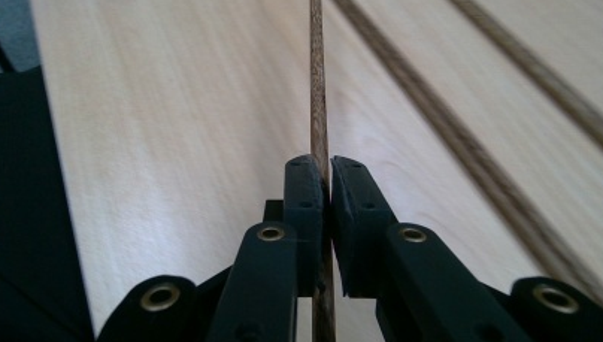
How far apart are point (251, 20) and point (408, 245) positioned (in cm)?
17.9

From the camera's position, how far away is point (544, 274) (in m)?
0.141

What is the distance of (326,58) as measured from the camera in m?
0.190

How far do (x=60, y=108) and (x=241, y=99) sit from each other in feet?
0.302

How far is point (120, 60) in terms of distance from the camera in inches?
7.05

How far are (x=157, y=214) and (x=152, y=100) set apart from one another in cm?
6.4

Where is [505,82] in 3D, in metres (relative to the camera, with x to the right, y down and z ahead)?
(0.119, -0.051, 0.190)

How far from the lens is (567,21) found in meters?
0.219

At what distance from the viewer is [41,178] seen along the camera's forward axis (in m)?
0.186

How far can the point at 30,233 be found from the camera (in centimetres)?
17.3

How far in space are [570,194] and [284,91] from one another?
15.2 cm

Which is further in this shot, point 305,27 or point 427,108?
point 305,27

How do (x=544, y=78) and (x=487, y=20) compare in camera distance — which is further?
(x=487, y=20)

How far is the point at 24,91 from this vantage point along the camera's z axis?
0.692 feet

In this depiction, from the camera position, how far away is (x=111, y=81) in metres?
0.172

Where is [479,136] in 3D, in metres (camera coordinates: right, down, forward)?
(0.094, -0.018, 0.171)

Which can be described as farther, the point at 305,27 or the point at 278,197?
the point at 305,27
